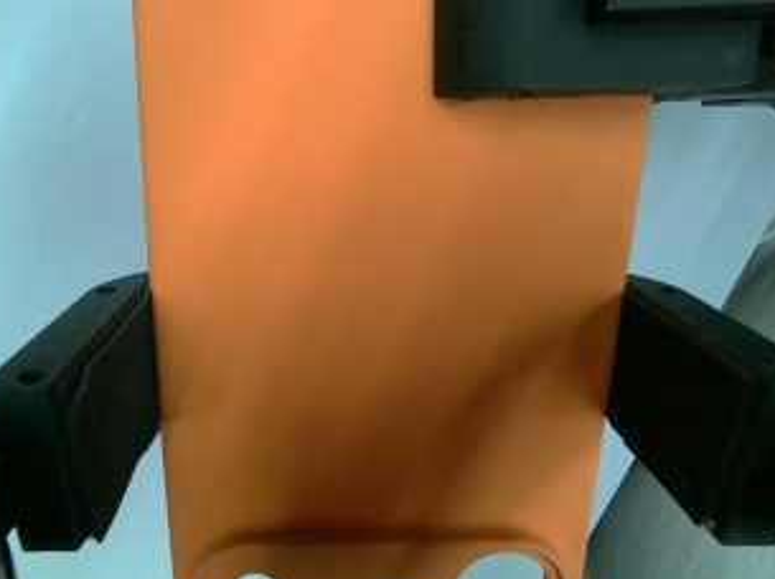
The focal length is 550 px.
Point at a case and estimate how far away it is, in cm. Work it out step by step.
Position in the image: (379, 293)
Endpoints: (153, 304), (618, 304)
Size in the image = 618 - 153 = 465 px
True size: about 6.9 cm
Distance from the camera = focal length * true size / size in the image = 550 * 6.9 / 465 = 8.2 cm
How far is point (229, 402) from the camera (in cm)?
8.5
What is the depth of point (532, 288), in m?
0.08
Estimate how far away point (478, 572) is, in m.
0.25
